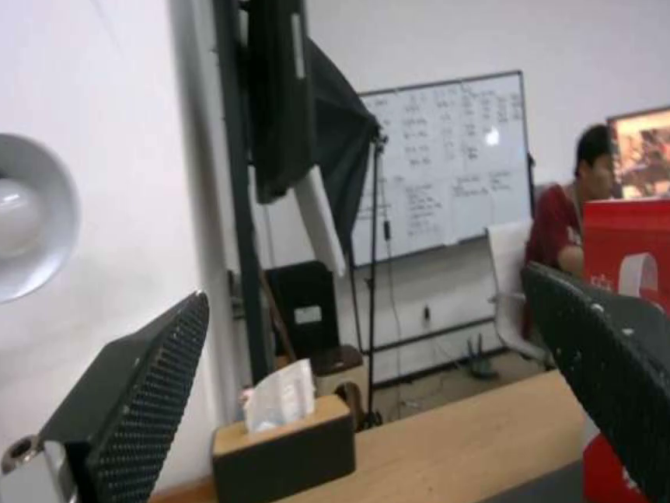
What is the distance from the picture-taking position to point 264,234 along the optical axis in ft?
8.328

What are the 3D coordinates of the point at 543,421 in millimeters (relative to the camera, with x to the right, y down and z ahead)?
(370, 227, 667)

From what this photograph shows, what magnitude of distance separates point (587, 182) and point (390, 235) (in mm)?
1202

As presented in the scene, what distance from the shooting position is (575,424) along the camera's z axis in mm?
641

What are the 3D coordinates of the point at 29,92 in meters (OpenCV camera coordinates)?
(-0.479, -0.187, 0.581)

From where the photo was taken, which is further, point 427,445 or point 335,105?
point 335,105

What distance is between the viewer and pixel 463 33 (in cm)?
270.7

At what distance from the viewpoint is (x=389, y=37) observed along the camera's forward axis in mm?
2608

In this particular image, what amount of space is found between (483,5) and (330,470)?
286.6 centimetres

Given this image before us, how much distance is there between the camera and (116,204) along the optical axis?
0.598m

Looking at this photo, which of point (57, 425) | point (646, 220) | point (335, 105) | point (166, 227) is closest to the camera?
point (57, 425)

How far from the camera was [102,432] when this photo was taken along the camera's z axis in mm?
69

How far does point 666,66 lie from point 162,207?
3956 mm

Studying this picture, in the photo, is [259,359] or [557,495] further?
[259,359]

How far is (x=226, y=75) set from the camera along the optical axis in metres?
0.778

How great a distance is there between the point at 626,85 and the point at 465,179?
59.84 inches

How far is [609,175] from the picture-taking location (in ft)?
5.154

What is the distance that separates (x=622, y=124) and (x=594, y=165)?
36.2 centimetres

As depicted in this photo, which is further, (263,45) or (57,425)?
(263,45)

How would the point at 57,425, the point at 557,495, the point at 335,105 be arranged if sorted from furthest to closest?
1. the point at 335,105
2. the point at 557,495
3. the point at 57,425

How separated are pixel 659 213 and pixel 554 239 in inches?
62.40

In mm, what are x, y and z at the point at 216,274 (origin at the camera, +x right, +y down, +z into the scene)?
(-256, 38, 810)

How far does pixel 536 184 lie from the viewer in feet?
9.451
